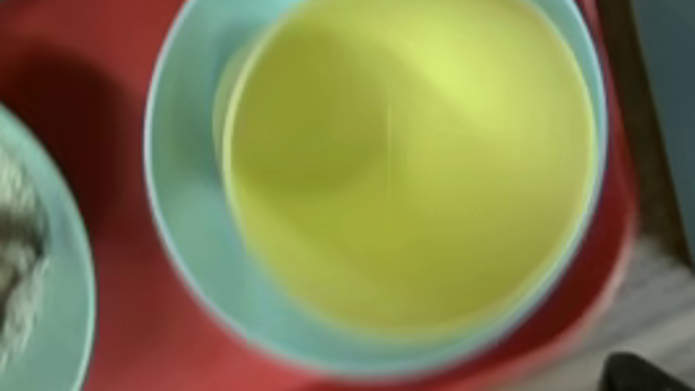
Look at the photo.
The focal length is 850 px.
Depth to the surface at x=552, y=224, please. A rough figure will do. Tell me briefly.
18 centimeters or so.
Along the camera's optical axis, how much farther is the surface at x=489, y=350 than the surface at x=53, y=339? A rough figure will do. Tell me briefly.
7 centimeters more distance.
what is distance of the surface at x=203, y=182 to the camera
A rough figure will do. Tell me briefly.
20 centimeters, roughly.
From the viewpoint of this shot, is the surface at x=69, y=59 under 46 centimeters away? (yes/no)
Yes.
